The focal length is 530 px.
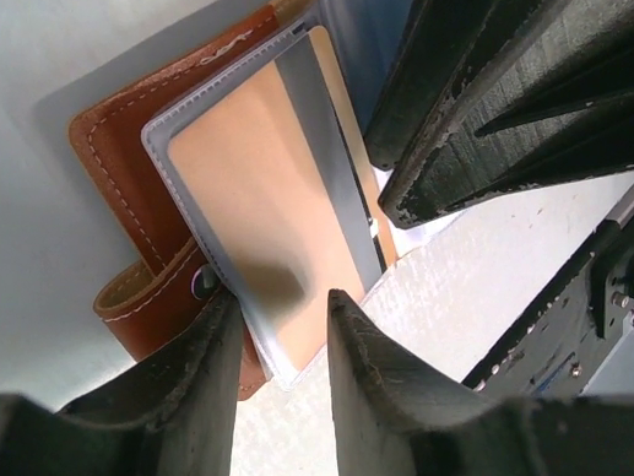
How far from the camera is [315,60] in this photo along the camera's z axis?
0.133 m

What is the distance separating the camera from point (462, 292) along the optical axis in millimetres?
244

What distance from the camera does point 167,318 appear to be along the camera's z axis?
0.124m

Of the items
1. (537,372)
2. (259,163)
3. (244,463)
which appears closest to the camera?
(259,163)

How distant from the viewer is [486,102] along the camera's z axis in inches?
4.56

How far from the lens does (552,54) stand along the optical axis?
0.109 meters

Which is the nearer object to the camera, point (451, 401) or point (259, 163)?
point (451, 401)

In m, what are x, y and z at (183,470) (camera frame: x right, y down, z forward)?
(-0.017, 0.029, 0.065)

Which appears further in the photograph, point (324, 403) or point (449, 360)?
point (449, 360)

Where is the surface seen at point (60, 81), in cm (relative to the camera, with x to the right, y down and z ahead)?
(-5.3, -3.3, 10.6)

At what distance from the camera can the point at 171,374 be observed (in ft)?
0.277

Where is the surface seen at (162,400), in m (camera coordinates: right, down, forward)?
(-0.021, 0.023, 0.072)

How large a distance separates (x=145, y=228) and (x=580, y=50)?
0.100 metres

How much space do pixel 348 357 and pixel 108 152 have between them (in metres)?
0.064

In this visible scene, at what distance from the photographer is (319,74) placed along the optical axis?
0.135 meters

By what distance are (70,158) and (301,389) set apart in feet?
0.382

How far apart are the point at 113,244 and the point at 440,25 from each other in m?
0.096

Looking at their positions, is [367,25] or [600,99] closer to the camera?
[600,99]

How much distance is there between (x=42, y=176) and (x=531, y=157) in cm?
11.4

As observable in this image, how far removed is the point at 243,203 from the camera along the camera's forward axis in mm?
130

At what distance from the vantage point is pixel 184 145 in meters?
0.114

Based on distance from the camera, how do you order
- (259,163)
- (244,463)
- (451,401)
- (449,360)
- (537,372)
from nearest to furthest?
(451,401) → (259,163) → (244,463) → (449,360) → (537,372)

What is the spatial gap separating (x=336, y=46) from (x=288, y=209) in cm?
4.4
